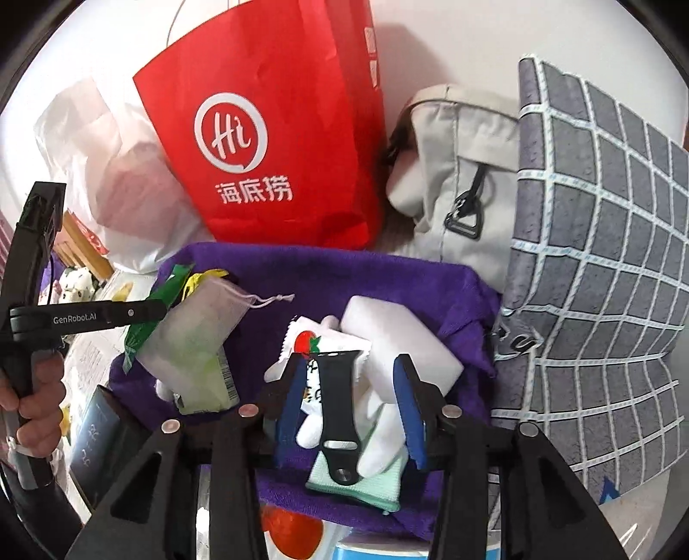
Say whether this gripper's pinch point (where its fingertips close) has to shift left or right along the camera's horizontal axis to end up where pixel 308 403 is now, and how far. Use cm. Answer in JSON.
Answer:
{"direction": "left", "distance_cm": 3.0}

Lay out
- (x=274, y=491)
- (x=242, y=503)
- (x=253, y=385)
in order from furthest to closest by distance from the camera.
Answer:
(x=253, y=385) → (x=274, y=491) → (x=242, y=503)

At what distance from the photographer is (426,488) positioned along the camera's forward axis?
12.0 centimetres

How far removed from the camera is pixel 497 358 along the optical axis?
161 millimetres

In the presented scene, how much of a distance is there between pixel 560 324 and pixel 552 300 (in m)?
0.02

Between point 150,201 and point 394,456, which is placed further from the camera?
point 150,201

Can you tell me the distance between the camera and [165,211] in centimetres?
28.0

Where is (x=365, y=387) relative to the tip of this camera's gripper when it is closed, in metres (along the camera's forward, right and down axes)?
(0.027, 0.008, 0.021)

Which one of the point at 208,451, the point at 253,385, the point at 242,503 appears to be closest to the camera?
the point at 242,503

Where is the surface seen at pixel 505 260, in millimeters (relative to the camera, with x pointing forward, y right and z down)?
(193, 129, -27)

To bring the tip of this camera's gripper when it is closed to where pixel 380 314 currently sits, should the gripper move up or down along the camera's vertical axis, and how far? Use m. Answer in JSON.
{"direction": "up", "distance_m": 0.022}

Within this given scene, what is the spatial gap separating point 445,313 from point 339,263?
0.343 feet

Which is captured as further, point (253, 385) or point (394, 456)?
point (253, 385)

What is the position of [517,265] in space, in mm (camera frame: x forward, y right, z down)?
(136, 100, -17)

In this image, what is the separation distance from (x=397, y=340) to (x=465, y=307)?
7.2 cm

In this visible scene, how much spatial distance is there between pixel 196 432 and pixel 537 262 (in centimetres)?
18.2

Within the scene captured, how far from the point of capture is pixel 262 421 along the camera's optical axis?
0.07 meters

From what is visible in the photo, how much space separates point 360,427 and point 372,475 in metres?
0.03

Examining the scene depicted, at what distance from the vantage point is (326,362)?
6.26 inches

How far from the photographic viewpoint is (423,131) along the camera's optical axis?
0.17 meters

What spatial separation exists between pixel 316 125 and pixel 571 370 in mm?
279

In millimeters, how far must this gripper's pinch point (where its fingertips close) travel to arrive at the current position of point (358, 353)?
25

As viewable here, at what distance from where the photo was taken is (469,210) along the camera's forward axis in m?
0.19

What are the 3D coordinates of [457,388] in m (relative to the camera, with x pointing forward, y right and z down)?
(0.156, 0.070, 0.062)

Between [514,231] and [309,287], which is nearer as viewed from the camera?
[514,231]

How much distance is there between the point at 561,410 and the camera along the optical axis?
5.28 inches

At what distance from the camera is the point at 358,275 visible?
0.24m
